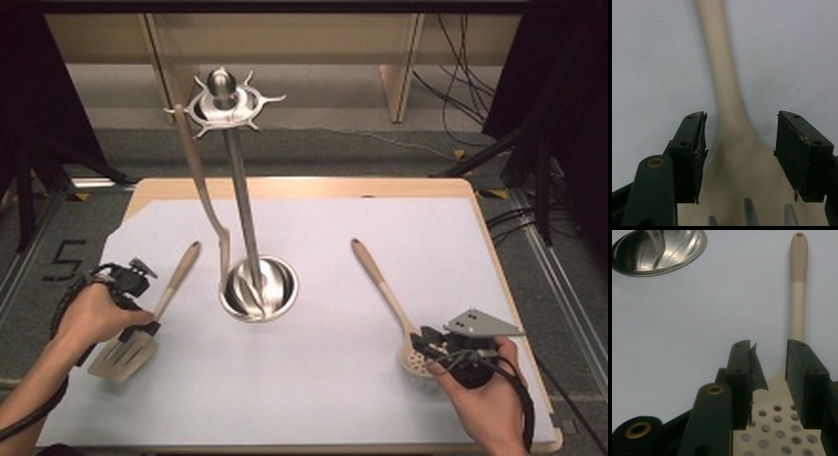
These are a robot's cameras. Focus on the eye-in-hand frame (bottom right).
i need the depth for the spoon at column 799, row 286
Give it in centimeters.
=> 22.4 cm
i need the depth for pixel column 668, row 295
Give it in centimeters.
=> 26.1 cm
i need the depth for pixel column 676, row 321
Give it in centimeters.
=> 23.4 cm
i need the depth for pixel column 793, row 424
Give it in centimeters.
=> 13.4 cm
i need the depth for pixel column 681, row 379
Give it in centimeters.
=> 19.3 cm
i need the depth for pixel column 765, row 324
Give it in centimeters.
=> 21.3 cm
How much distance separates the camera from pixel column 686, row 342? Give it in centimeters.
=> 21.6 cm
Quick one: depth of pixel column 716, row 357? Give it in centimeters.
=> 20.0 cm
